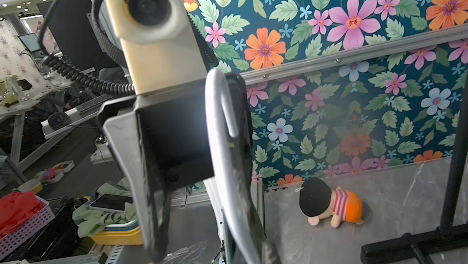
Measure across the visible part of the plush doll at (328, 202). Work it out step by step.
Actual size ~ 16.7 cm
Opposite edges: (299, 200), (361, 206)
Size in pixels = sqrt((361 - 299)**2 + (206 - 200)**2) = 62 px
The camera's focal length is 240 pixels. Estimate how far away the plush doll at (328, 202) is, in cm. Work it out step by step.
Depth = focal length * actual size / size in pixels = 240 * 16.7 / 62 = 64.6 cm
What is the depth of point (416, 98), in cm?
75.8
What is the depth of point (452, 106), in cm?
76.7
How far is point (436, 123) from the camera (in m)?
0.796
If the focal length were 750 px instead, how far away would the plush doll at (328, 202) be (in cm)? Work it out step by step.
Depth = focal length * actual size / size in pixels = 750 * 16.7 / 62 = 202.0 cm
